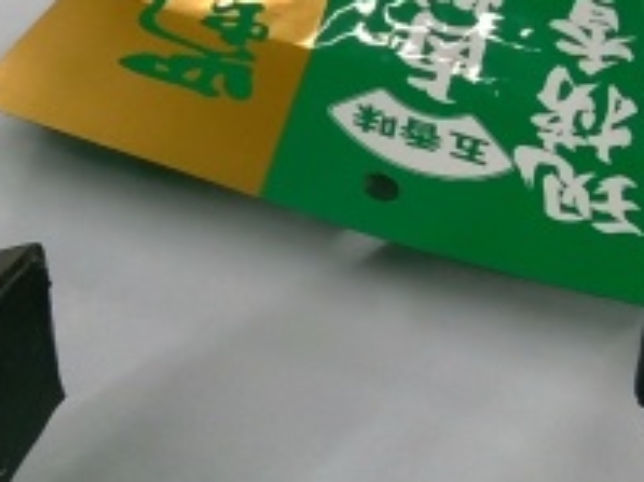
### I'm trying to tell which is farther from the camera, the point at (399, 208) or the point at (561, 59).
The point at (561, 59).

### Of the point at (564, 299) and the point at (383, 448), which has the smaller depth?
The point at (383, 448).

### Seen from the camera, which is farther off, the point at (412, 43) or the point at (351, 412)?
The point at (412, 43).

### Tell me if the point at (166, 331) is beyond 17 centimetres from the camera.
No.

